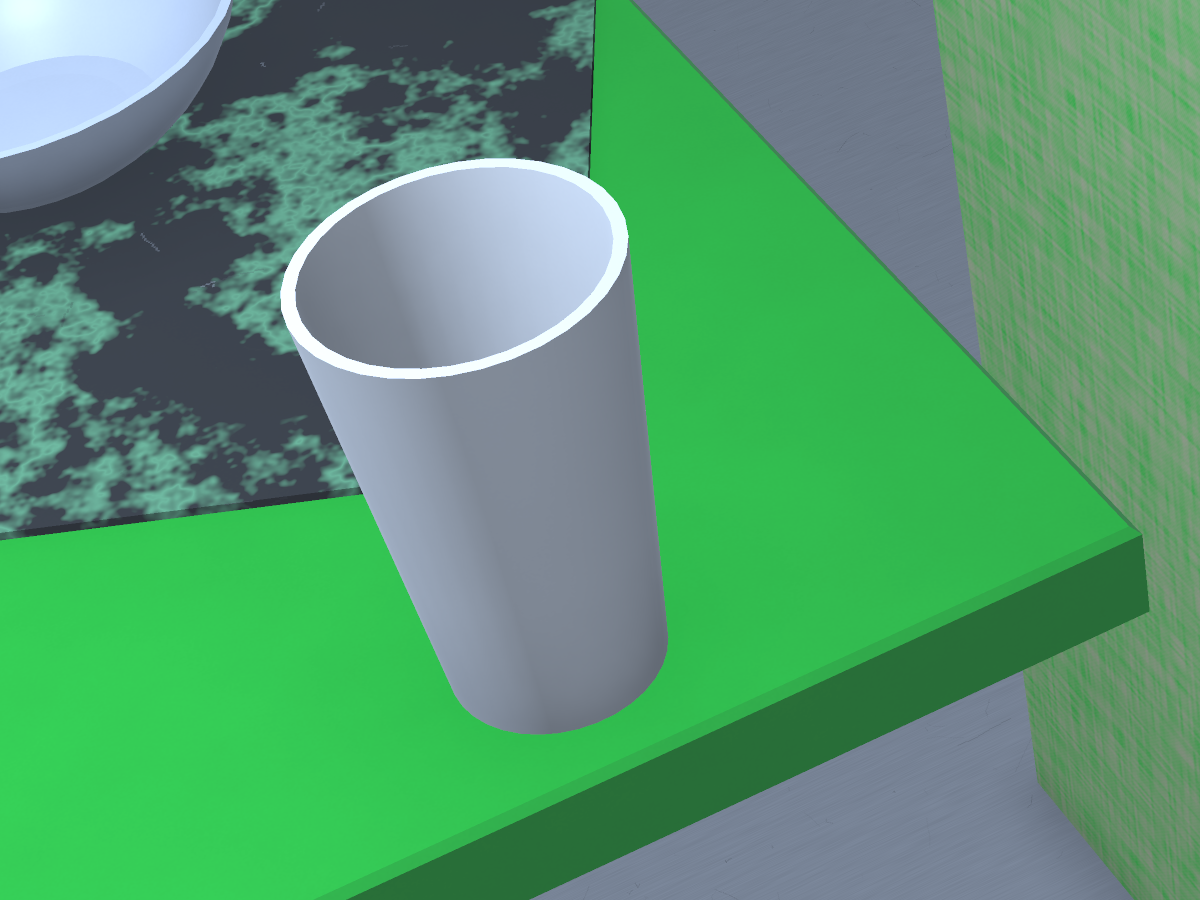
1. Let me know whether pixel (x=81, y=101) is farther from the camera than 2000 mm.
Options: Yes | No
No
2. How far from the cup @ (x=500, y=439) is pixel (x=921, y=819)?
Options: 1185 mm | 317 mm | 164 mm | 613 mm
1185 mm
3. How far into the scene is the cup @ (x=500, y=439), counting from the camera?
Options: 1173 mm | 597 mm | 2305 mm
597 mm
